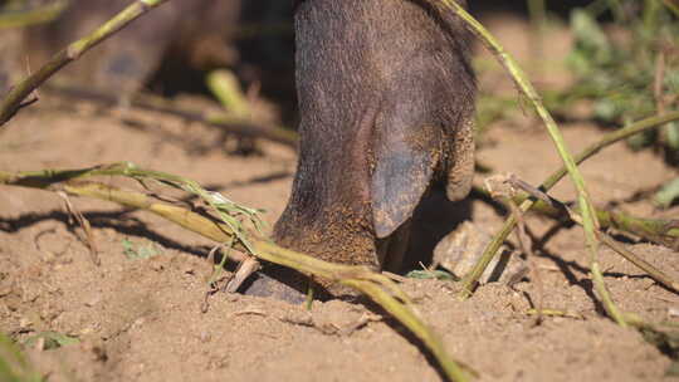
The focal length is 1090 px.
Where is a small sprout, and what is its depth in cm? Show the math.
Position in the image: (50, 341)
Edge pixels: (24, 341), (79, 341)
Size in pixels = 79 − 24 = 55 px
Real size ≈ 2.5 cm
Distance from the camera = focal length × real size / size in pixels = 1090 × 2.5 / 55 = 49.5 cm
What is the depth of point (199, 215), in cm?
52.5
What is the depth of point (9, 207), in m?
0.596
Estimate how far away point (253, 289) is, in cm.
52.0
